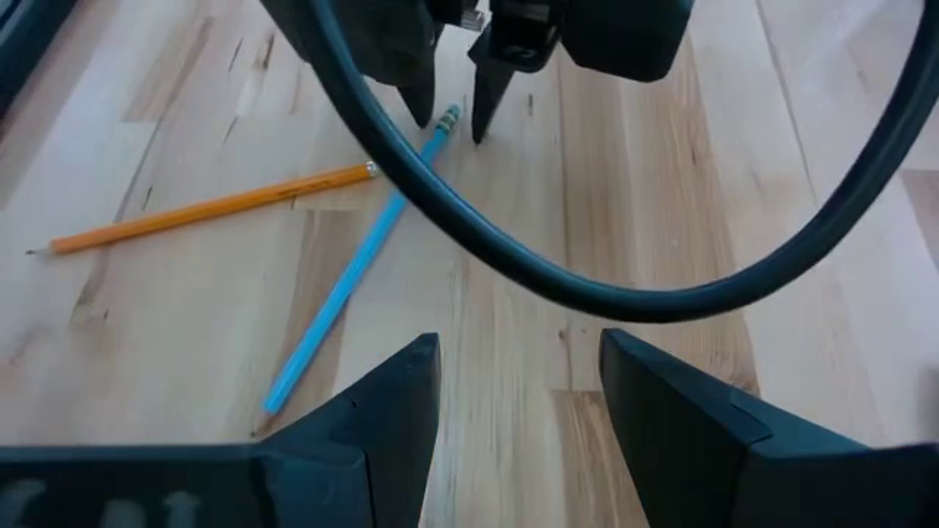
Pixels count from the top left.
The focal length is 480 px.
**If your eyes travel up the frame, which of the orange pencil near 223,206 or the light blue pencil near 301,358 is the final one they meet?**
the orange pencil

**Imagine arms parked at each side of the frame. Which arm, right or left, would need to stretch more to reach the orange pencil near 223,206?**
right

**Sorting detections by x ascending, would the orange pencil near 223,206 come after or before an object sitting exactly at the image centre?**
before

